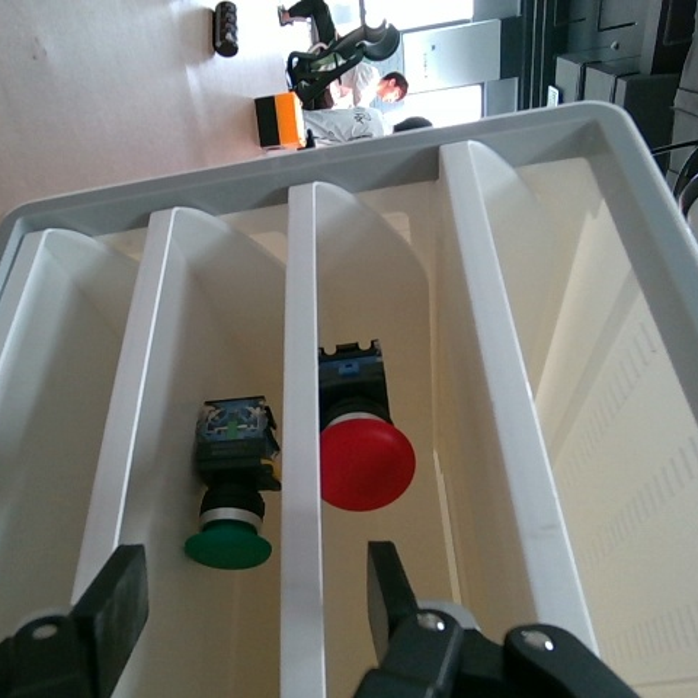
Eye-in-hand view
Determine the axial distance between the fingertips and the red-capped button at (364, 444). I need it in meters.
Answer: 0.029
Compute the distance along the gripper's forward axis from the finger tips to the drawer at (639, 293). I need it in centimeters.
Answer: 5.5
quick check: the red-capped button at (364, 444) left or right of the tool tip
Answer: right
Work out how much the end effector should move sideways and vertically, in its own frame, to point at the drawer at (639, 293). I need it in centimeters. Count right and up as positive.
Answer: [+14.1, +8.1]
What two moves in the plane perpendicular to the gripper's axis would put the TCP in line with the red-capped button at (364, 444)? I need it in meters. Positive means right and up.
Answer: [+0.034, +0.030]
